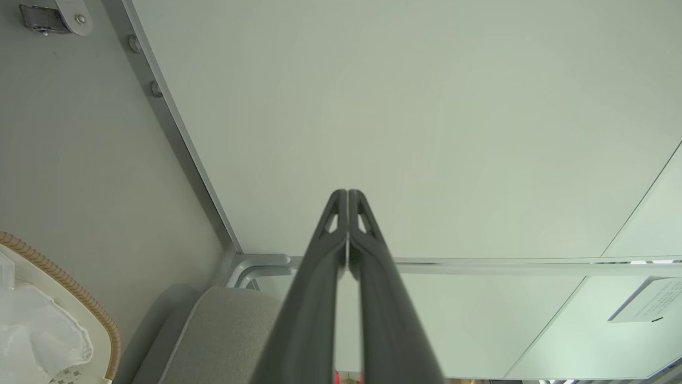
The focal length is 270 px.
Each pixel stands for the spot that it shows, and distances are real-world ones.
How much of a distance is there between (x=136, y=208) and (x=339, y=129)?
481 millimetres

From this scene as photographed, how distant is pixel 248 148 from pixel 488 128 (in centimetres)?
54.1

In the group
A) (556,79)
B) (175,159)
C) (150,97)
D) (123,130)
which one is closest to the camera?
(556,79)

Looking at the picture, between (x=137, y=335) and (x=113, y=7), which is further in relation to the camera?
(x=137, y=335)

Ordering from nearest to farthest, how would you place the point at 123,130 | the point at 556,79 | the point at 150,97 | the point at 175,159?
the point at 556,79 → the point at 123,130 → the point at 150,97 → the point at 175,159

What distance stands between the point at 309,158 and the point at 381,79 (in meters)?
0.246

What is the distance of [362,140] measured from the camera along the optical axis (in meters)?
0.611

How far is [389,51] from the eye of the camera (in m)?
0.486

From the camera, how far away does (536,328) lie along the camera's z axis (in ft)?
3.508

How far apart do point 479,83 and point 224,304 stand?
0.712m

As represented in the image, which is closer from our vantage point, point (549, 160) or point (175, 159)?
point (549, 160)

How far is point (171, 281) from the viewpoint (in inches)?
27.23

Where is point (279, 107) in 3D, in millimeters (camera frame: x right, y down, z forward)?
(-130, -182, 577)

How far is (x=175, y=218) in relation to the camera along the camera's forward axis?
70.8cm

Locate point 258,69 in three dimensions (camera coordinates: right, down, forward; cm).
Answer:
(-16.3, -24.3, 52.7)

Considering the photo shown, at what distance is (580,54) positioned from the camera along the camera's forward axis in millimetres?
457

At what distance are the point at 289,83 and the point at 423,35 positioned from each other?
266mm

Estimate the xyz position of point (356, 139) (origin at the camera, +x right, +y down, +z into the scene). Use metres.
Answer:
(0.036, -0.119, 0.613)

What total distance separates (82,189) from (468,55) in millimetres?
734

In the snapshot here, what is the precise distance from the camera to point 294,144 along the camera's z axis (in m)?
0.634

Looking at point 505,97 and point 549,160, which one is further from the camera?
point 549,160

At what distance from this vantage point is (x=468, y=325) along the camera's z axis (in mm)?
1104

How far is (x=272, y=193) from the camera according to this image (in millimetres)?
739
